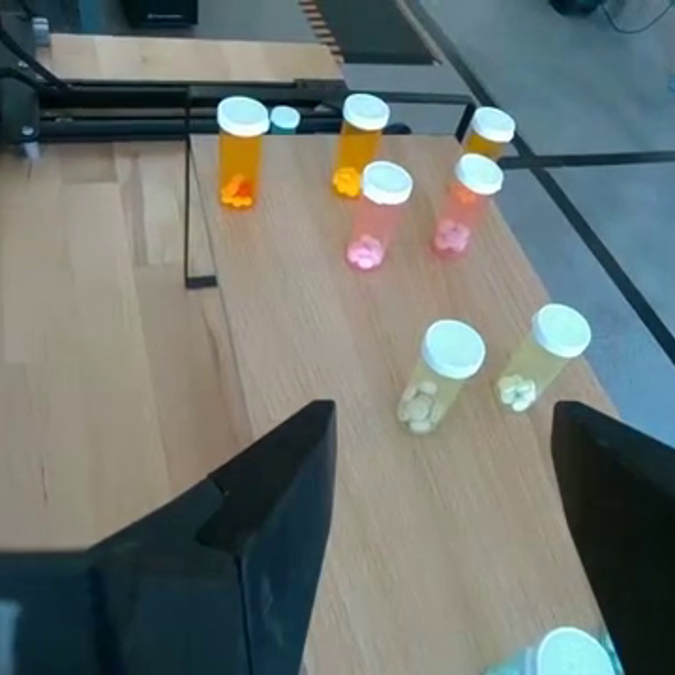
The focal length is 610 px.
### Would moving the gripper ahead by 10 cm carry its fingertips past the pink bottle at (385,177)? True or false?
false

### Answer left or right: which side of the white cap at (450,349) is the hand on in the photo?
left

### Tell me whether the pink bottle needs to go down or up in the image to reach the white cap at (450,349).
down

